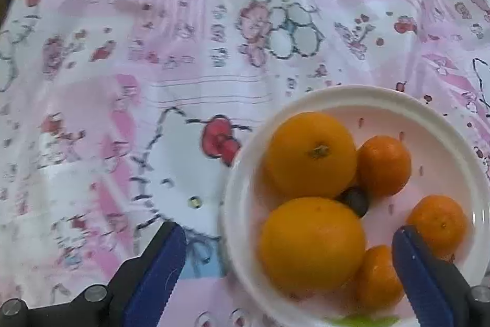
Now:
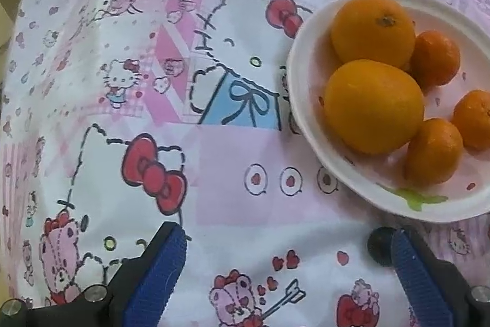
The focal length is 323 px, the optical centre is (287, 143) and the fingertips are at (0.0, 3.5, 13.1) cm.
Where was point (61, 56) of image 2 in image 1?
[21, 196]
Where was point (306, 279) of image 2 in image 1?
out of view
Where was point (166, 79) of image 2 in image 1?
[112, 235]
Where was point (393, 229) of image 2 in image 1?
out of view
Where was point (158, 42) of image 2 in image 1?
[100, 195]
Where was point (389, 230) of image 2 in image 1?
out of view
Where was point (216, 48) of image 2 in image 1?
[155, 193]
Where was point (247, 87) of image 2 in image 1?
[187, 236]
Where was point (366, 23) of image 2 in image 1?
[297, 158]
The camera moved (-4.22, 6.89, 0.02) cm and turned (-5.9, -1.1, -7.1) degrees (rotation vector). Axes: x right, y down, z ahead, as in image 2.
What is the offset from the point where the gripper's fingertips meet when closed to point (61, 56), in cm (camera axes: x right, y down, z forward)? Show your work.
Same point in image 1: (21, 196)
Lens distortion: too large to triangulate
Depth: about 21.2 cm
Right of the camera: about -18.7 cm
Down from the camera: about -7.2 cm
Offset = (right, down, depth) - fingertips = (-18.7, -7.2, 21.2) - (0.0, 3.5, 13.1) = (-18.7, -10.7, 8.1) cm
Would the fingertips close on that exact spot? no
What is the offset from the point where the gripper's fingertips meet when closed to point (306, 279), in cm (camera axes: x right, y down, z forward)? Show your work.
Same point in image 1: out of view, so can't triangulate
Depth: about 17.1 cm
Right of the camera: about 1.1 cm
Down from the camera: about 7.7 cm
Offset = (right, down, depth) - fingertips = (1.1, 7.7, 17.1) - (0.0, 3.5, 13.1) = (1.1, 4.2, 4.0) cm
Would the fingertips close on that exact spot? no
